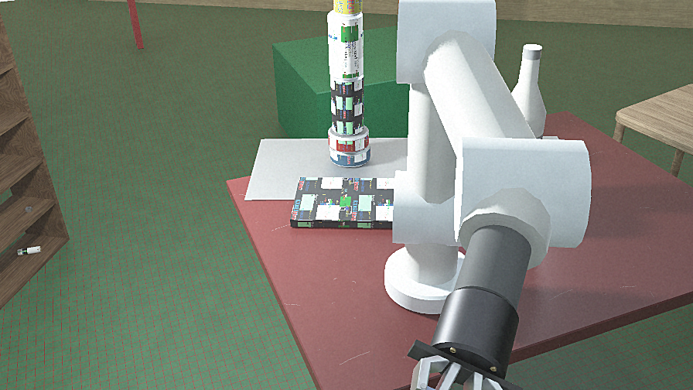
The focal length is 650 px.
how far is the can at [345, 46] from the book at [343, 203] in real life
[m] No need to be exact.
The 3D distance between the book at [343, 203] and the can at [345, 46] comes to 0.3 metres.
Who's closer to the camera, point [557, 141] or point [670, 157]?
Looking at point [557, 141] and point [670, 157], the camera sits closer to point [557, 141].
Give me the depth of the can at [345, 46]. [m] No need to be exact.
The can at [345, 46] appears at a camera distance of 1.2 metres.
distance from camera to the book at [343, 203] in m? No need to be exact.
The distance between the camera and the book at [343, 203] comes out to 1.2 metres.
If I'm looking through this camera, how far away is point [339, 244] in m? No need to be exact.
In this image, the depth of point [339, 244] is roughly 1.1 metres.
Estimate depth: point [550, 315]. [m] No need to be exact.
The depth of point [550, 315] is 1.0 metres.
